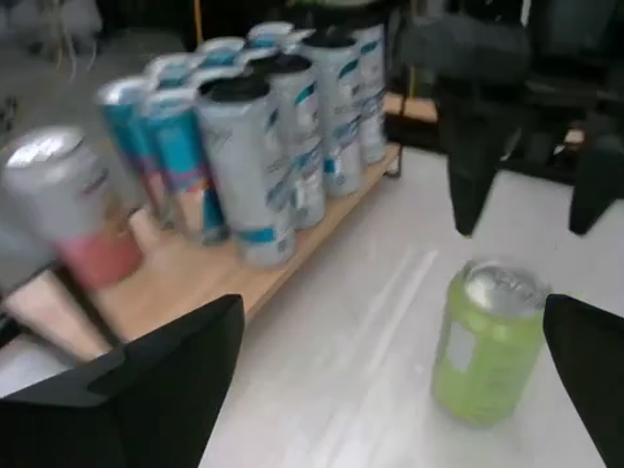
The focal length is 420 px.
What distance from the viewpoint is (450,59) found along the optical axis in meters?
0.155

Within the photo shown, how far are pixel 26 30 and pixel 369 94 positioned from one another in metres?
4.689

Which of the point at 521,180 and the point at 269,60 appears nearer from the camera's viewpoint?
the point at 269,60

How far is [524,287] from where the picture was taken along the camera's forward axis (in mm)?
239

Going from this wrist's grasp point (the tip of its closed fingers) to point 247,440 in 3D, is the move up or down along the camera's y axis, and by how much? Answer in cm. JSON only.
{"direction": "down", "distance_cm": 13.0}

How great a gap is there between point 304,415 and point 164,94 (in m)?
0.281

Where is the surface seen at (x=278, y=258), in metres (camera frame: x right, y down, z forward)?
(-0.028, 0.021, 0.372)

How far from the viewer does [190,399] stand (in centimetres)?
8.3

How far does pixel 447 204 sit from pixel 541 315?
0.294m

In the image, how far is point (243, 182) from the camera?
0.319 metres

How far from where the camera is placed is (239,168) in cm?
31.1

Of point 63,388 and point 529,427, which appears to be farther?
point 529,427

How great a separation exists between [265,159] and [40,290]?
0.765 ft

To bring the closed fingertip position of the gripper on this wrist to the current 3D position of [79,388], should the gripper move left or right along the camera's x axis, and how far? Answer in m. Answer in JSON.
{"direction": "left", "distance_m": 0.054}

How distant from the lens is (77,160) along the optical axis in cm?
32.1

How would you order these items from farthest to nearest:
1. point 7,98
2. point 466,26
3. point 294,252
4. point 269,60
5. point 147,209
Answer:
point 7,98, point 147,209, point 294,252, point 269,60, point 466,26

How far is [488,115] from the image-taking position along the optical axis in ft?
0.566

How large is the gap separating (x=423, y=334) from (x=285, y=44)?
1.090 ft

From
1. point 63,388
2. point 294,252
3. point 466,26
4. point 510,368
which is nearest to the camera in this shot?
point 63,388

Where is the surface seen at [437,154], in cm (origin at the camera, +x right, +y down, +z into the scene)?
(18.3, -11.6, 59.9)

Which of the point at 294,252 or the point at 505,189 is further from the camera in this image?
the point at 505,189

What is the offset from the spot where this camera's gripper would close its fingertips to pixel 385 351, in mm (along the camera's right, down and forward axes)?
(42, 80, 245)

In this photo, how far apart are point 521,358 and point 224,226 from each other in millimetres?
277

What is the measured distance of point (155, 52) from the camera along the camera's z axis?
3.973m

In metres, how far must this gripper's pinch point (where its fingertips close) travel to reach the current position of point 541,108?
0.119

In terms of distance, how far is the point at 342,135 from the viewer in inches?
16.02

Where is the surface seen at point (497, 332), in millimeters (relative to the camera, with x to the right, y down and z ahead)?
(105, 56, 230)
